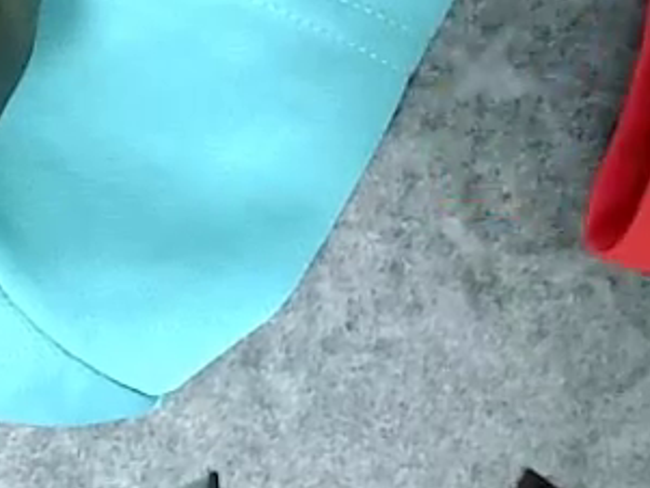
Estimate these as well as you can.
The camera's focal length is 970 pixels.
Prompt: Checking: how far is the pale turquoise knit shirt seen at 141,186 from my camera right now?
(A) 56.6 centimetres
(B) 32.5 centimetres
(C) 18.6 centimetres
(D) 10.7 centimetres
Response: C

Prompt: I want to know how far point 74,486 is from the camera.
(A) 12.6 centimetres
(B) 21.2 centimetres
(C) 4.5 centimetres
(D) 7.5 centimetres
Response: B

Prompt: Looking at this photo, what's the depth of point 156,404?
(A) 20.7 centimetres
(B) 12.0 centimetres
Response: A

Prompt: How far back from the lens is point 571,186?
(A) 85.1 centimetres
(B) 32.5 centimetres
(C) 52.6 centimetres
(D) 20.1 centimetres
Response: D

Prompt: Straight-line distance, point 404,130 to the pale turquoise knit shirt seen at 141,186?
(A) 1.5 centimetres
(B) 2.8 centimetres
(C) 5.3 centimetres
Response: C

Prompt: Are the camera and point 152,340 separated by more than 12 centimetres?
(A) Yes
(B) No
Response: A

